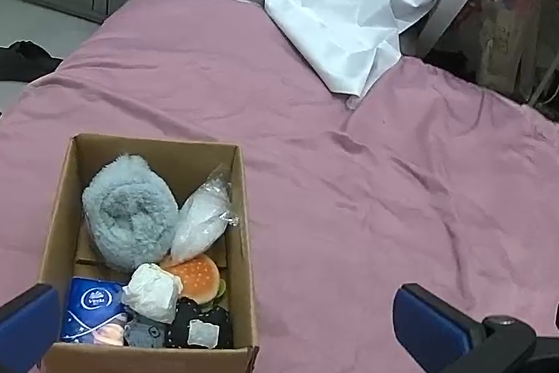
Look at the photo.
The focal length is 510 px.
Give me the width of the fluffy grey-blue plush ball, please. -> 78 mm
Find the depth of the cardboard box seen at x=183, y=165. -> 484 mm
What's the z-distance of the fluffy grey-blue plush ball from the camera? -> 429 mm
